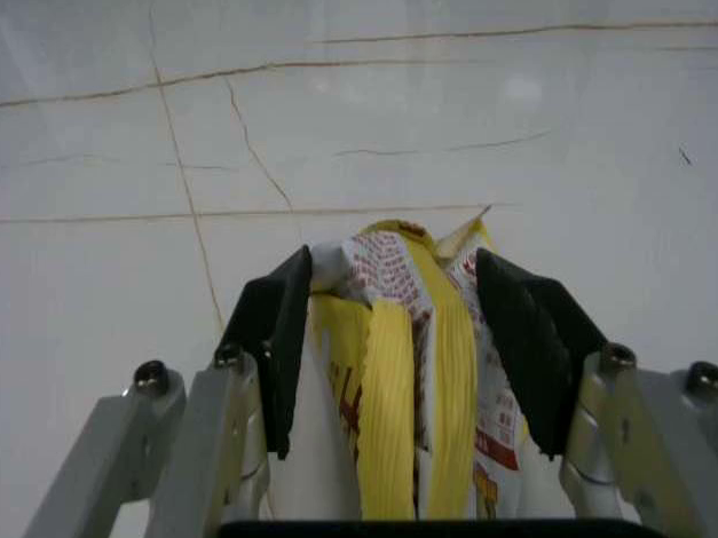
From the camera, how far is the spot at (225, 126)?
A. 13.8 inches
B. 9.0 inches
B

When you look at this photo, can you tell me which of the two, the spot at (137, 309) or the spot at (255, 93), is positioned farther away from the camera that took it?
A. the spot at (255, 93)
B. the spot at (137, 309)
A

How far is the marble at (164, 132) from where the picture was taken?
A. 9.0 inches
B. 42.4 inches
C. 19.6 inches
A

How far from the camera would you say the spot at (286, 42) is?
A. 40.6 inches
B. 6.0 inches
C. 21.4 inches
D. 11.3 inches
D

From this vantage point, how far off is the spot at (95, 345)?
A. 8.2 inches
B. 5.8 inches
B

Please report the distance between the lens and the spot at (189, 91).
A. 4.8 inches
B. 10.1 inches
B

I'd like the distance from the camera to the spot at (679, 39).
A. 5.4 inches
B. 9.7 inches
B

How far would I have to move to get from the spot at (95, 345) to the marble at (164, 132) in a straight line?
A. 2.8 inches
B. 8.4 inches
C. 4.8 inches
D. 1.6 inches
C

